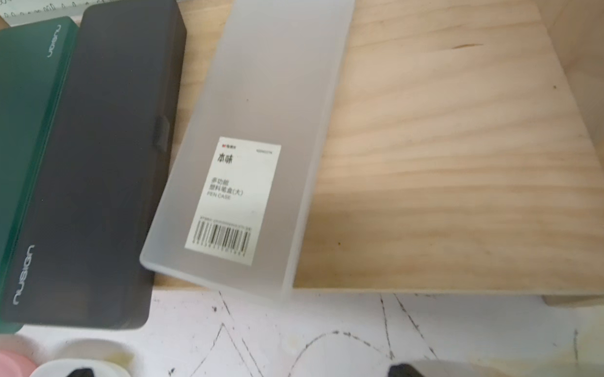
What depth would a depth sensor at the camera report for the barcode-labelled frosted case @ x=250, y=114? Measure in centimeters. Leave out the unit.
16.6
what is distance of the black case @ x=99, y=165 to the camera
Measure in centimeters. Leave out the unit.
15.8
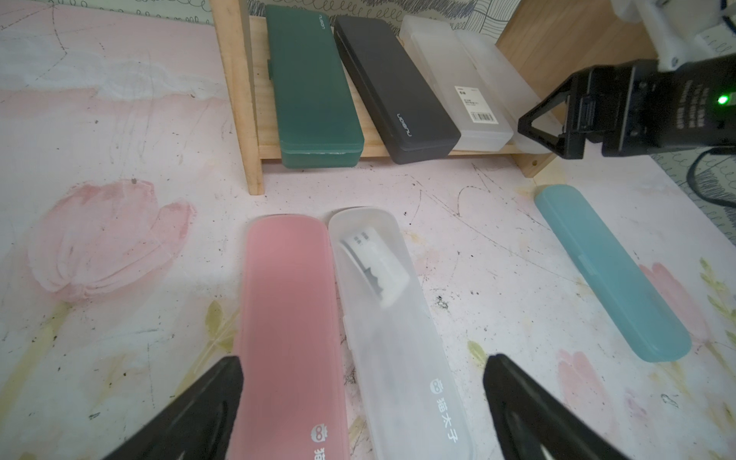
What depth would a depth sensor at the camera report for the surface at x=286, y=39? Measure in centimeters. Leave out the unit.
25.1
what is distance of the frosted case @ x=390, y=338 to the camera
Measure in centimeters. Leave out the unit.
23.5
